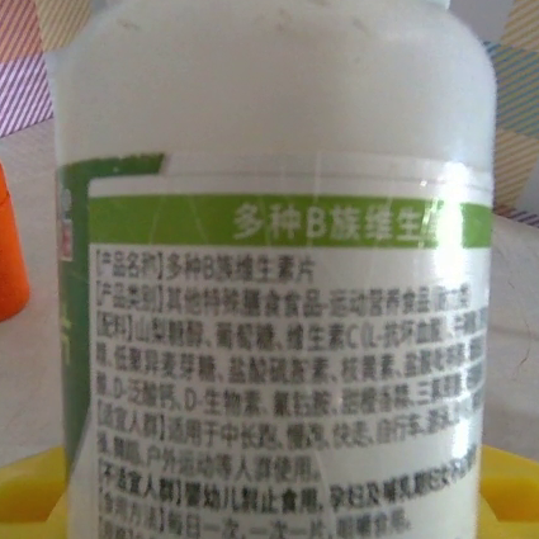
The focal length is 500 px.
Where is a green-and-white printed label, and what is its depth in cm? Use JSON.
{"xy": [274, 316], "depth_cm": 4.4}
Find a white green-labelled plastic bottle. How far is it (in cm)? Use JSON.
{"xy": [274, 124], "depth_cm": 4.5}
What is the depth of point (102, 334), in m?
0.050
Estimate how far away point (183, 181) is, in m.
0.046
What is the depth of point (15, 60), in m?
0.564
